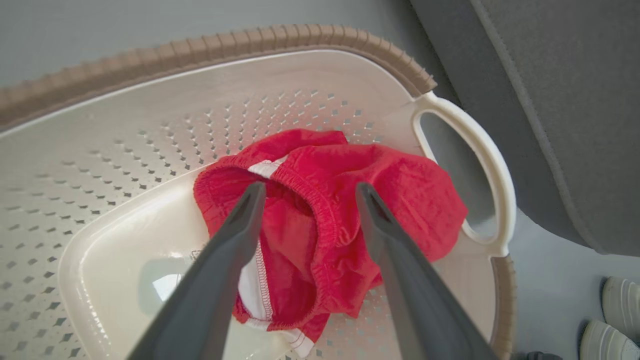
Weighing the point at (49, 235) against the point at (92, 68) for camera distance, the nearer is the point at (92, 68).
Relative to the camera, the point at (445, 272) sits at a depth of 17.9 cm.
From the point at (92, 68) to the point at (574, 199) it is 38.3 cm.
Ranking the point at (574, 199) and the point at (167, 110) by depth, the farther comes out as the point at (574, 199).
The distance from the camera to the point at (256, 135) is 20.2 cm.
